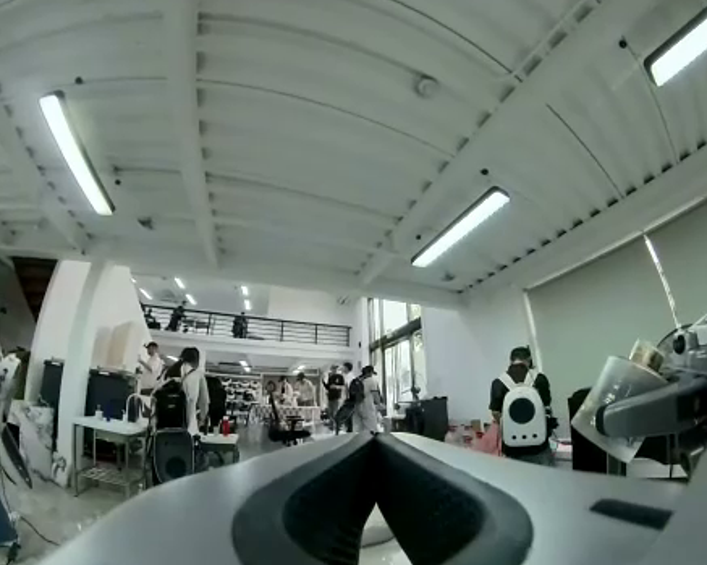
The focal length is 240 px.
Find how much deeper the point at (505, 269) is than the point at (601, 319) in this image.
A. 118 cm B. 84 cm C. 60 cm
A. 118 cm
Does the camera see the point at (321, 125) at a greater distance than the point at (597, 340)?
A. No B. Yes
A. No
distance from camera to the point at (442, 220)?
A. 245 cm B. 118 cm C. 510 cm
A. 245 cm
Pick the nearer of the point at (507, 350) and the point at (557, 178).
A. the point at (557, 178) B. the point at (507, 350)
A. the point at (557, 178)
